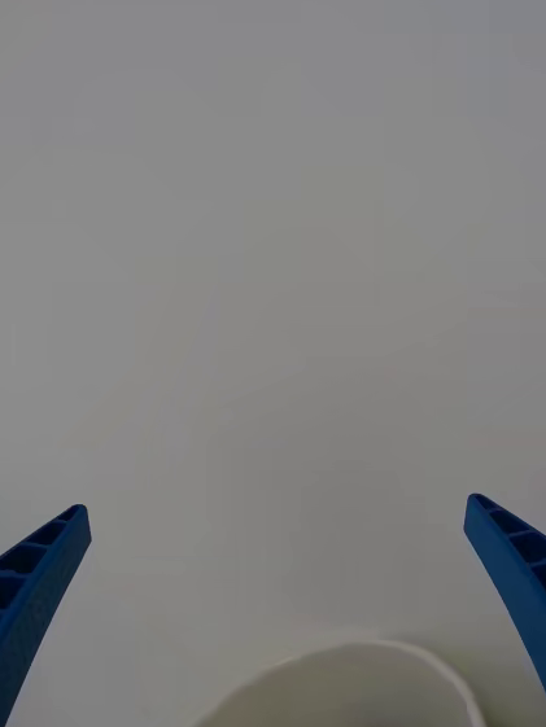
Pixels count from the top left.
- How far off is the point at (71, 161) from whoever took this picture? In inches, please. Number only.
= 16.3
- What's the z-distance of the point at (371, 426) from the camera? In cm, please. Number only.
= 31.2
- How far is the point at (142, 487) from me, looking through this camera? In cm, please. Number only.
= 41.2
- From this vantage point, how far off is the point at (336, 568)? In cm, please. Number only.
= 34.5
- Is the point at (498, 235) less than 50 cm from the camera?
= yes
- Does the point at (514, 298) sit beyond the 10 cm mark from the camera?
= yes
